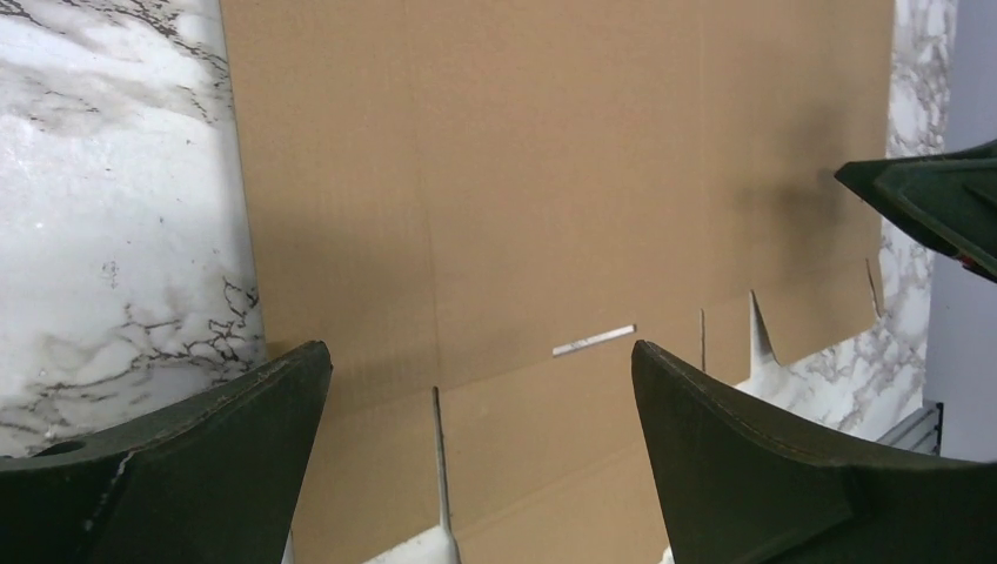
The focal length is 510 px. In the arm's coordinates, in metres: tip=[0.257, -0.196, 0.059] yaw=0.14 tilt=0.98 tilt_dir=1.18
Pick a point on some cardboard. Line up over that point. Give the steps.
Cardboard: at (537, 167)
Where the gripper would land: (404, 332)
Gap right in the image ≈ 0.062 m
Gap up in the image ≈ 0.065 m
Image right, in the arm's axes = (cos(yaw), sin(yaw)) = (cos(0.14), sin(0.14)) = (0.990, 0.140)
Image up, in the arm's axes = (-sin(yaw), cos(yaw)) = (-0.140, 0.990)
Move = gap right × image right + gap up × image up = 0.062 × (0.990, 0.140) + 0.065 × (-0.140, 0.990) = (0.052, 0.073) m
Goal = tip + move = (0.257, -0.196) + (0.052, 0.073) = (0.309, -0.123) m
Length of the move = √(0.052² + 0.073²) = 0.090 m
Lined up before the move (within 0.02 m)? 0.090 ≥ 0.02, so no
